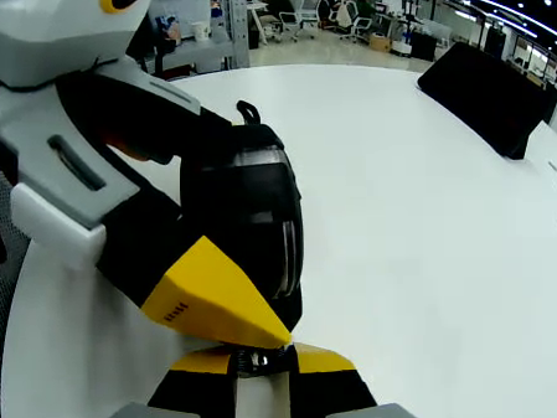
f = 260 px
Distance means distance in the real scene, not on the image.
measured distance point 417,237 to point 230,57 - 36.6 inches
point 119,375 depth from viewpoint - 4.0 inches
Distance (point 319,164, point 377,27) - 195.9 inches
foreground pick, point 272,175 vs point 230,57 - point 272,175
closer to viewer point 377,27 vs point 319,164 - point 319,164
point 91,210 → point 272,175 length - 2.3 inches
